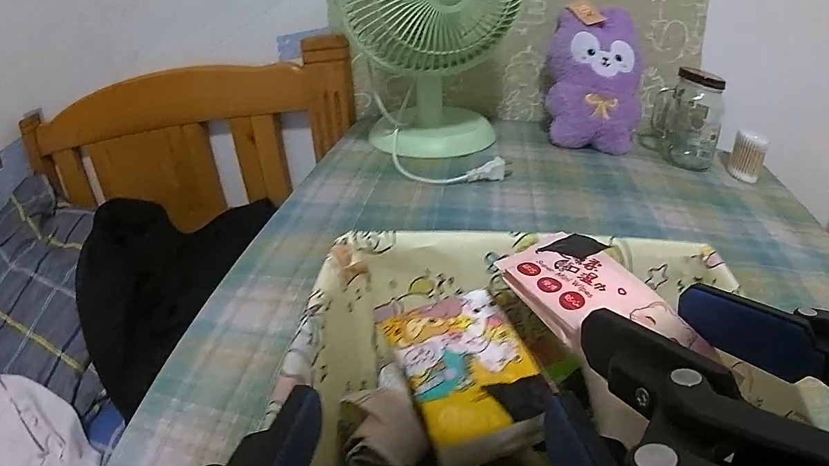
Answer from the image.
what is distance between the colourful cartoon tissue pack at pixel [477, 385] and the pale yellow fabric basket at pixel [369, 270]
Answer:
Around 8.1 centimeters
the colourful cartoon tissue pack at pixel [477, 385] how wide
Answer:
Around 4.6 centimeters
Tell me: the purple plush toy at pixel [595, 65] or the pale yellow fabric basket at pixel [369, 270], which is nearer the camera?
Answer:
The pale yellow fabric basket
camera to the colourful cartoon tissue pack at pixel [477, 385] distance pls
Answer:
Around 15.1 centimeters
